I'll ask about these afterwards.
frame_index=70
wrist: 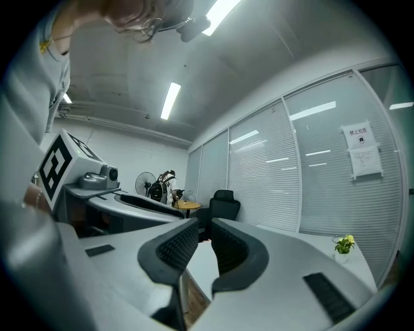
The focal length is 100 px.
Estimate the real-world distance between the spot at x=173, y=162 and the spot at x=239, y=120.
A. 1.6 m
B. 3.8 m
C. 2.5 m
C. 2.5 m
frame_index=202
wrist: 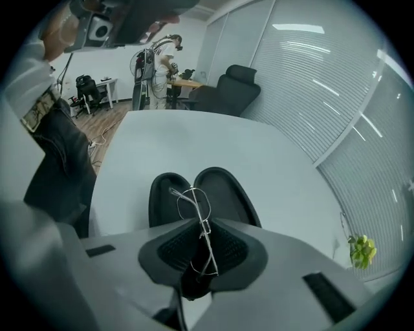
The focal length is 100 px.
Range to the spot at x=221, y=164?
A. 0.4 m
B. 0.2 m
B. 0.2 m
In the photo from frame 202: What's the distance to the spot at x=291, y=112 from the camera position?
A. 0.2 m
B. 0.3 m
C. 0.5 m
C. 0.5 m
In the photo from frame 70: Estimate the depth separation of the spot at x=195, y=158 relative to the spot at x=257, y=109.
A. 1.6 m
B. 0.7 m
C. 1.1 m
A. 1.6 m
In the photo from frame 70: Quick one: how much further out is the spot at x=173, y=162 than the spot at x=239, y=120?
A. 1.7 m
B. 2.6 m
A. 1.7 m
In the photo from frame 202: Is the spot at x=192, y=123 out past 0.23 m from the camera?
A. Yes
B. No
A. Yes
